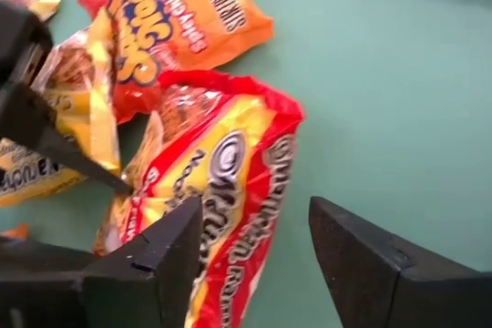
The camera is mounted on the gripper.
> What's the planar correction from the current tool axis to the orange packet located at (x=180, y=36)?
Move the gripper 46 millimeters left and 66 millimeters up.
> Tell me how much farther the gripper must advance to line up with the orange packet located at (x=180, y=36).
About 112 millimeters, forward only.
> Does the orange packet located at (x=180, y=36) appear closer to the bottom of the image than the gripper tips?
No.
